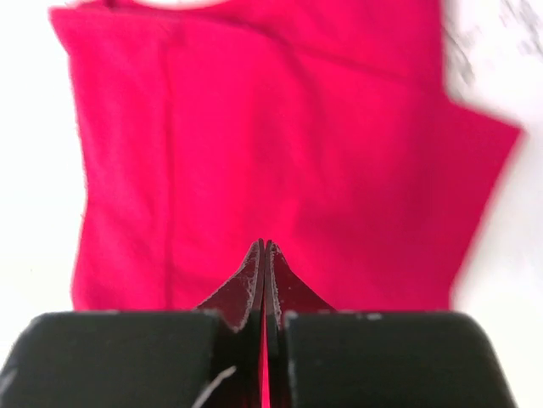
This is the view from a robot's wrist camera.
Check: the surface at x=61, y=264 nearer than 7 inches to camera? No
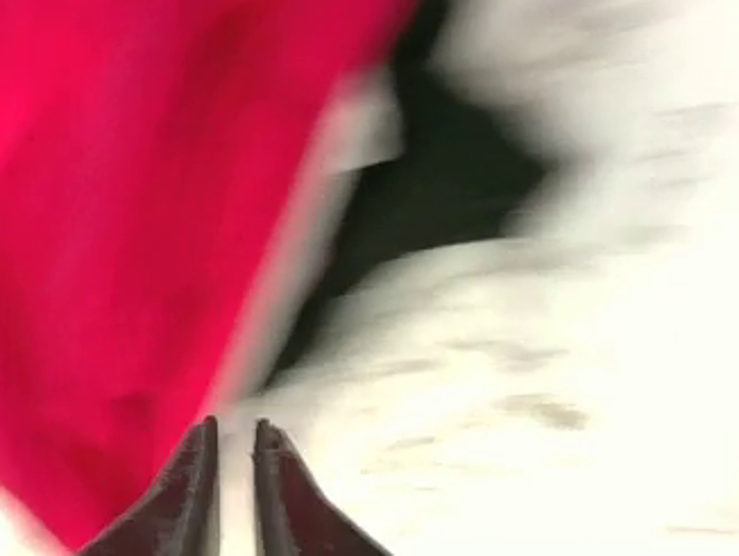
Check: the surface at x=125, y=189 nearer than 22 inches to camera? Yes
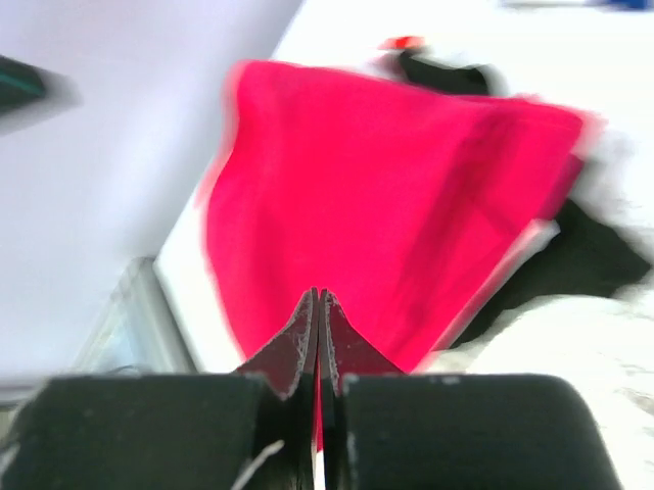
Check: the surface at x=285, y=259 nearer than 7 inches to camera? No
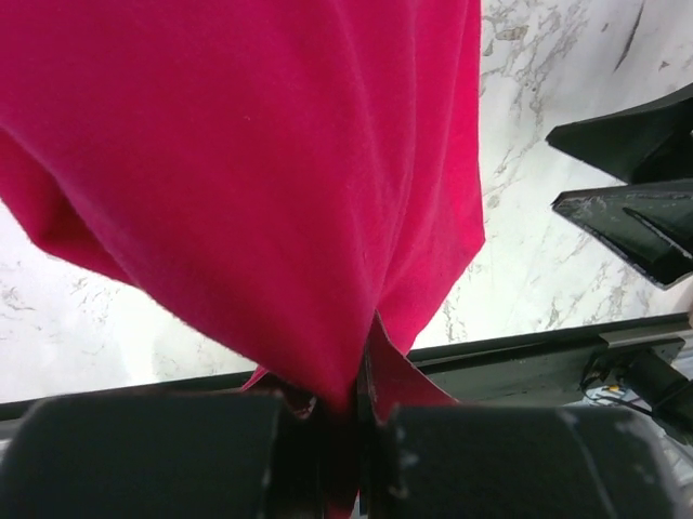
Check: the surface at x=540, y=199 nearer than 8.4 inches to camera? No
